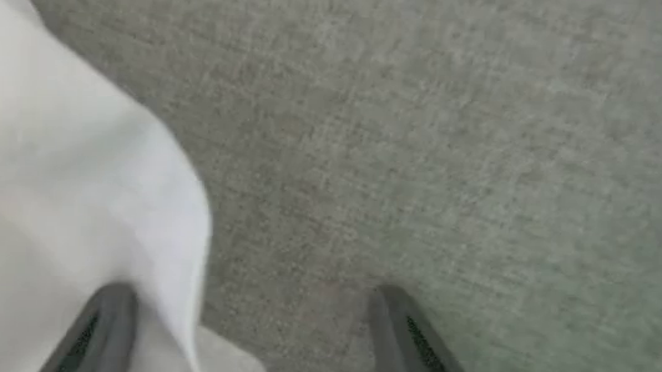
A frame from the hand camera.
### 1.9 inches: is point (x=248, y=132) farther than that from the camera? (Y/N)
Y.

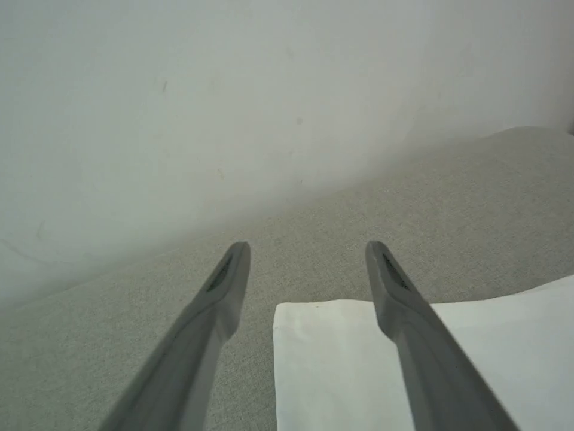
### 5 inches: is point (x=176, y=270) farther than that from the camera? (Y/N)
Y.

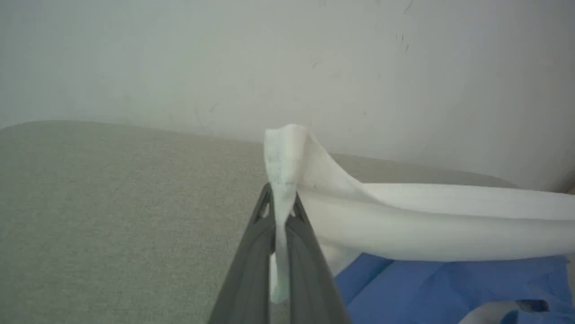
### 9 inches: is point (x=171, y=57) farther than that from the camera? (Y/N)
Y.

